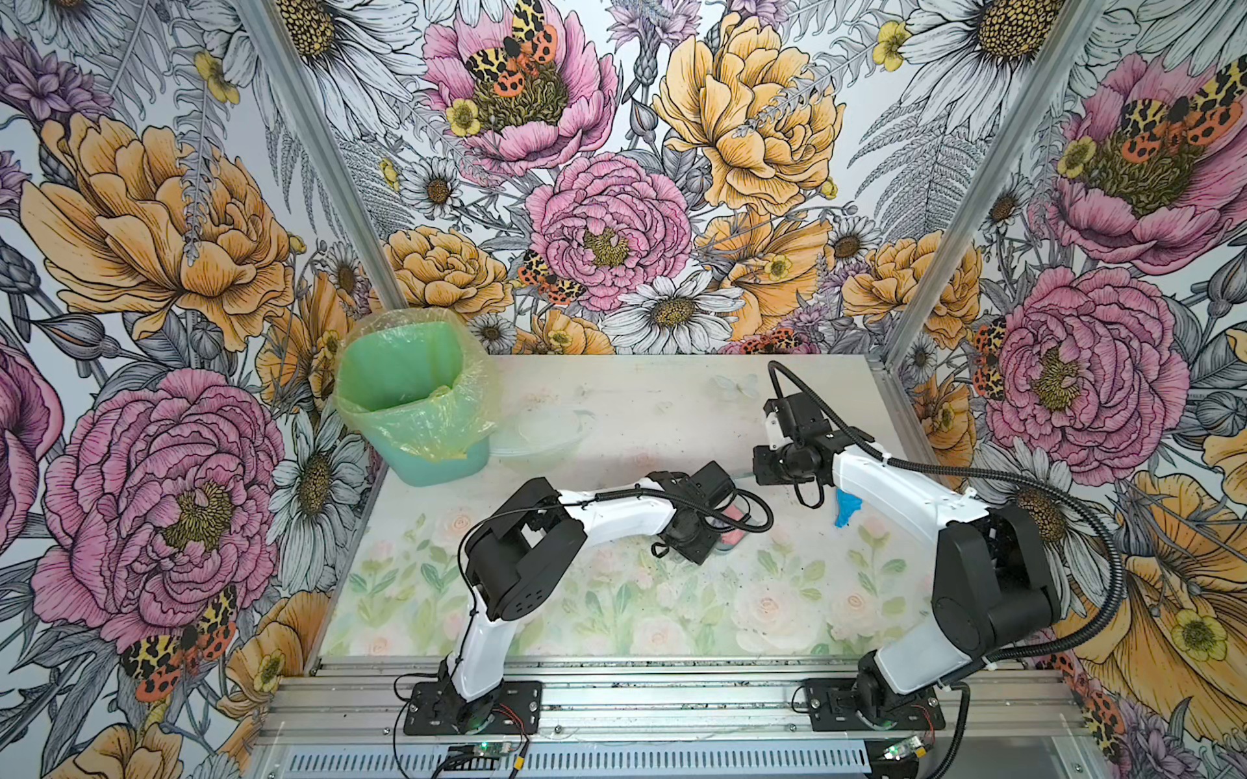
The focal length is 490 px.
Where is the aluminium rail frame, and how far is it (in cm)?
(612, 717), 74.8 cm
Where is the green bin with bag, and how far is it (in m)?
(421, 384), 1.000 m
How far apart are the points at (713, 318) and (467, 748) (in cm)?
94.4
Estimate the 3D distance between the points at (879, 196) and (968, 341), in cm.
34.5
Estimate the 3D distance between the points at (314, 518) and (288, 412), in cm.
19.4
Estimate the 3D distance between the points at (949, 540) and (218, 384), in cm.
88.9
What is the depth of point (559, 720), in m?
0.741
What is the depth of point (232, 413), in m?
0.682
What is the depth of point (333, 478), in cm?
90.7
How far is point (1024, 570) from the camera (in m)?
0.467
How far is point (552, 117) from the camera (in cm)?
84.7
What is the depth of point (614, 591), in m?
0.868
